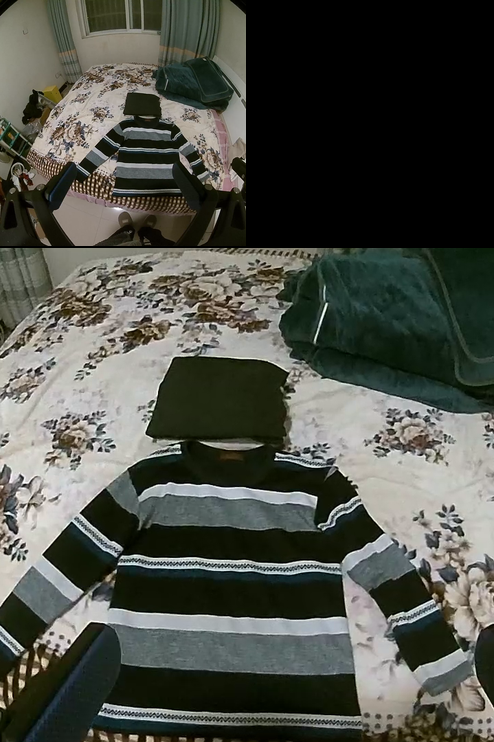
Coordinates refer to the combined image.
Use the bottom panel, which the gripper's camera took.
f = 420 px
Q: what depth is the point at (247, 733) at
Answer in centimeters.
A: I'd say 60.2 centimeters.
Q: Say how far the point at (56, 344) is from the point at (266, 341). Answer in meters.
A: Just about 0.693 meters.
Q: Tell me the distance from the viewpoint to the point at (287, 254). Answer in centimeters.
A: I'd estimate 148.5 centimeters.
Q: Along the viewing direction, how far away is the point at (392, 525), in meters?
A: The camera is 0.828 meters from the point at (392, 525).
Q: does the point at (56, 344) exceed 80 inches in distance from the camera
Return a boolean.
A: false
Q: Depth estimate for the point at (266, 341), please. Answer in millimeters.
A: 1157 millimeters, roughly.
